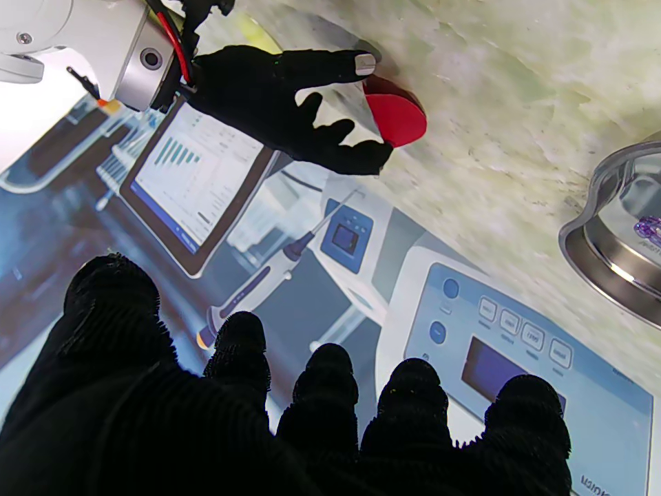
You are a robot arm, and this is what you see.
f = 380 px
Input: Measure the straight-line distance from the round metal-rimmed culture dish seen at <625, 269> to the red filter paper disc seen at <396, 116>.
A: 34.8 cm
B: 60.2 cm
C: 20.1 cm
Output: C
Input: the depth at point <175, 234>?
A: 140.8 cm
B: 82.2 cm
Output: B
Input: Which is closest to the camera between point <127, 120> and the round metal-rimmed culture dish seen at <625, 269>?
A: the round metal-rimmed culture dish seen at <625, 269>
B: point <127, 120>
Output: A
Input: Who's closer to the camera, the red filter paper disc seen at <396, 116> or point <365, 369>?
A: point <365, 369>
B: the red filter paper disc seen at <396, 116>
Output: B
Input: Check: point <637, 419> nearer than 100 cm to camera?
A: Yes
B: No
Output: A
